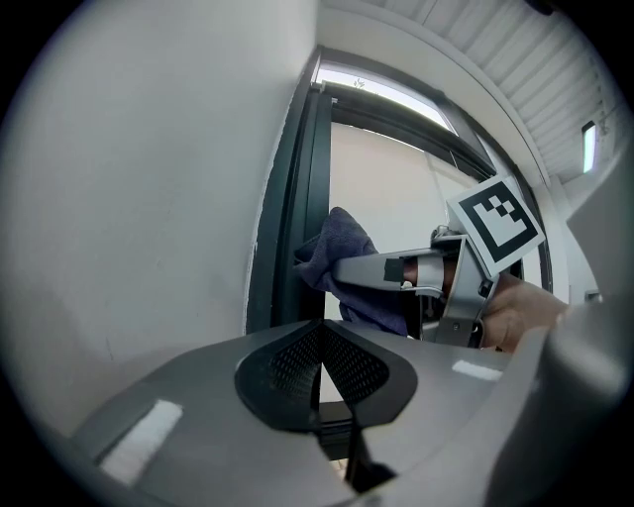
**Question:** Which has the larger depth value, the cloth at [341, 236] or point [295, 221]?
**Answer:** That would be point [295, 221].

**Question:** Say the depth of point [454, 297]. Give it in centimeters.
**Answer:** It's 7.5 cm away.

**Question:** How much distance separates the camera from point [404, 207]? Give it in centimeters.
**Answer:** 35.3 cm or so.

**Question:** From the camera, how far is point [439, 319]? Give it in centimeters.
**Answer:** Approximately 9.6 cm.

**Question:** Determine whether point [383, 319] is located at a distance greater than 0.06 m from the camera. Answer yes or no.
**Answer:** yes

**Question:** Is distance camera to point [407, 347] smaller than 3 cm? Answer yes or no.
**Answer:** no

